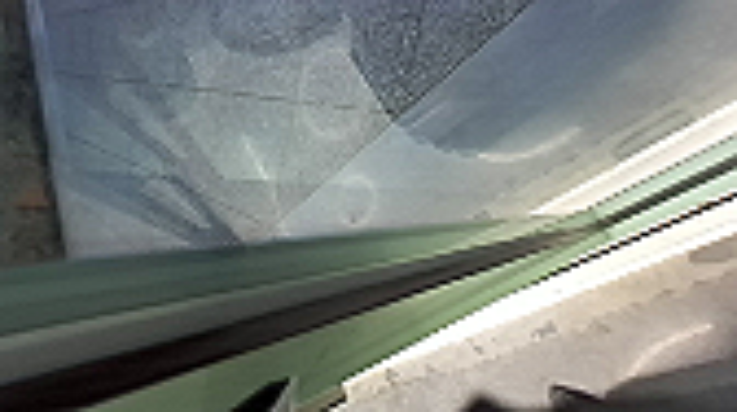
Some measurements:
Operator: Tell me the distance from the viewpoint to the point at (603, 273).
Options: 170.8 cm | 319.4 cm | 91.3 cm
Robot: 91.3 cm
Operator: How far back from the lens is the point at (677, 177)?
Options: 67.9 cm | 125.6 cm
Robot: 67.9 cm
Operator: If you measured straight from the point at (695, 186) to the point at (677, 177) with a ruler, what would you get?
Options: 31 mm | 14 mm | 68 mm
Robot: 31 mm
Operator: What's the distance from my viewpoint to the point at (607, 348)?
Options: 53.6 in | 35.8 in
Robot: 35.8 in
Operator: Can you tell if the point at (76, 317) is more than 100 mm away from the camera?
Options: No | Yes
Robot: Yes
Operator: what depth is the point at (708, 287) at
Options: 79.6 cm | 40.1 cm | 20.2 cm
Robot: 79.6 cm
